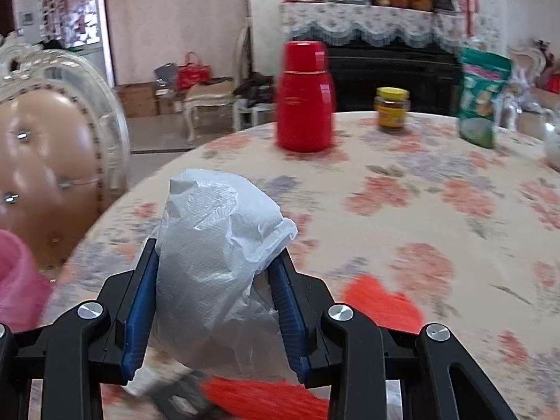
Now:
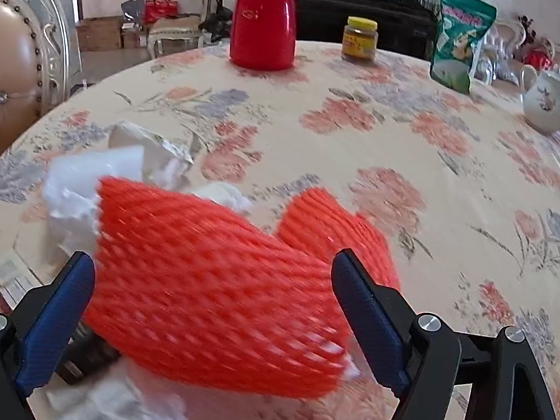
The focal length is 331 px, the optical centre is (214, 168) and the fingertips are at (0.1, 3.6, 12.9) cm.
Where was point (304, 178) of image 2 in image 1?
[353, 261]
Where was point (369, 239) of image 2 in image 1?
[408, 317]
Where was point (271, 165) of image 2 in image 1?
[325, 252]
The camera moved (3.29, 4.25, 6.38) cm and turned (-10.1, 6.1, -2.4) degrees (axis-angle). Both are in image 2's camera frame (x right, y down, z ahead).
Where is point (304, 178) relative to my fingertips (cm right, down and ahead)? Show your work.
Same point in image 1: (353, 261)
Lens distortion: too large to triangulate
Depth ≈ 34.2 cm
Right of the camera ≈ 9.6 cm
Down from the camera ≈ 1.1 cm
Offset = (right, down, depth) − fingertips = (9.6, 1.1, 34.2) − (0.1, 3.6, 12.9) = (9.5, -2.5, 21.3) cm
Between the fingers? no
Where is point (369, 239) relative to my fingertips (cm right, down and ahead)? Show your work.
Same point in image 1: (408, 317)
Lens distortion: too large to triangulate
Depth ≈ 19.0 cm
Right of the camera ≈ 9.9 cm
Down from the camera ≈ 4.5 cm
Offset = (right, down, depth) − fingertips = (9.9, 4.5, 19.0) − (0.1, 3.6, 12.9) = (9.8, 0.9, 6.1) cm
Between the fingers? no
